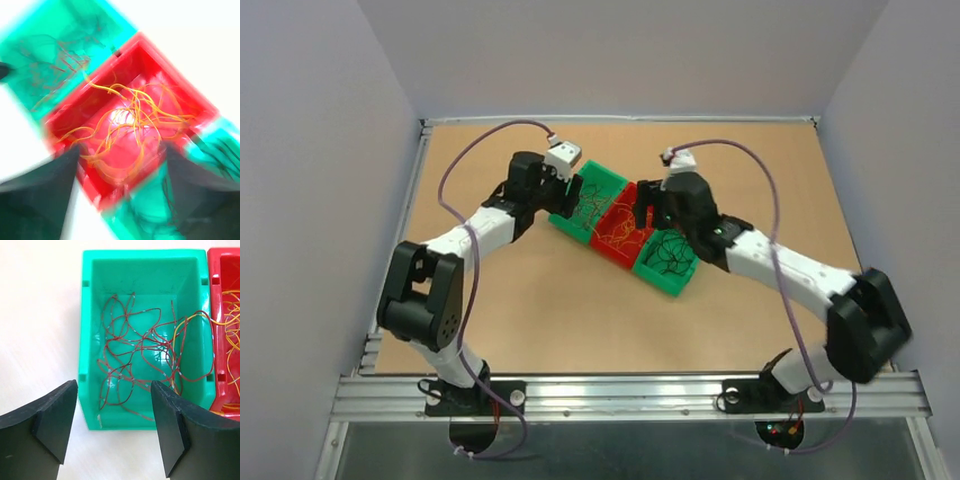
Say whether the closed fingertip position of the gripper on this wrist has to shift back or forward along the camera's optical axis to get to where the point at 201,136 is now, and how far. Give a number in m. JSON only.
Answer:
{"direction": "forward", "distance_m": 0.062}

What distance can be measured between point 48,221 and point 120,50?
7.71 inches

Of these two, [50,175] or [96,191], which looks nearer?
[50,175]

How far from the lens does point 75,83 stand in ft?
0.795

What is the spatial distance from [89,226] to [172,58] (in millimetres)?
277

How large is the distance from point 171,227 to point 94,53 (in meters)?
0.282

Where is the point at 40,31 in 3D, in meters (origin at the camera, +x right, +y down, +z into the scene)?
(-0.114, -0.127, 0.287)

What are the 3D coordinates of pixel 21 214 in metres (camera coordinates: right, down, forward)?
(-0.036, 0.034, 0.072)

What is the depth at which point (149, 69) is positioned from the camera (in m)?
0.265

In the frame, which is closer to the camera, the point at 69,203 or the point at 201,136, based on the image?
the point at 69,203

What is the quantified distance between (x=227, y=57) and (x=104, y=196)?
0.847ft

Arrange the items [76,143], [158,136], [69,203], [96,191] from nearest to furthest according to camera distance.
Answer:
[69,203] → [96,191] → [158,136] → [76,143]

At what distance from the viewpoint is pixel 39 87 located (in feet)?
1.105

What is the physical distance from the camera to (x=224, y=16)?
11.45 inches

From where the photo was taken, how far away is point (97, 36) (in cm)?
32.8

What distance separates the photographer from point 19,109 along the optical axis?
0.345 m

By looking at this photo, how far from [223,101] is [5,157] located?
0.354 m

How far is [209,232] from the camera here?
71 millimetres

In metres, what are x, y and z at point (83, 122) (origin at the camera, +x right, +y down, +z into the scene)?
(-0.055, 0.004, 0.303)

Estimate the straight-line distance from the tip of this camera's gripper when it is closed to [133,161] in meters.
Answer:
0.139

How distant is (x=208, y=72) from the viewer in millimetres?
283

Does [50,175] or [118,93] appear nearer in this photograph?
[50,175]

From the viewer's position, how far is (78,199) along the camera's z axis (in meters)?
0.295

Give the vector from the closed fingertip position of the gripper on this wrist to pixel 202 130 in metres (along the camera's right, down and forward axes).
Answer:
(0.087, -0.009, 0.059)

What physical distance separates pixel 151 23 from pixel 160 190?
0.841ft

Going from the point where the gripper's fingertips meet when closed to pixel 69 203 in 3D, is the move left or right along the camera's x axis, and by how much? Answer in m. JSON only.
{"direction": "left", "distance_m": 0.034}

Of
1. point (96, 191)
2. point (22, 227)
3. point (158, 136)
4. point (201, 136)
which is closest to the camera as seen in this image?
point (22, 227)
